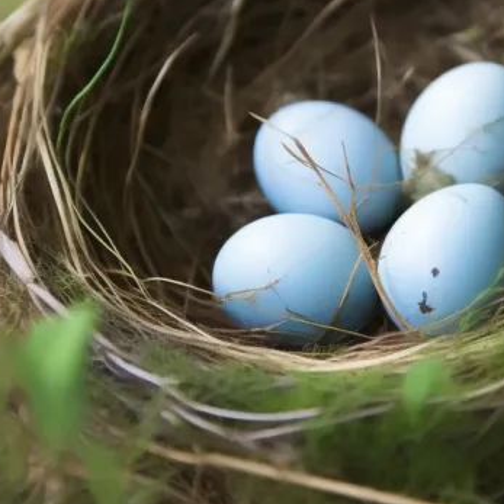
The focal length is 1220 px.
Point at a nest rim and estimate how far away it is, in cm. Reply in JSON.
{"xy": [381, 346], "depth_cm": 18.8}
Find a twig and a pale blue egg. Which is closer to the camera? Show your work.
Twig: pixel (397, 503), depth ≈ 15.0 cm
Pale blue egg: pixel (294, 279), depth ≈ 19.6 cm
Depths: 15.0 < 19.6
Closer to the camera: twig
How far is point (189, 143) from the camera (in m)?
0.232
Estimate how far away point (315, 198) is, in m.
0.213
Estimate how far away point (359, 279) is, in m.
0.202
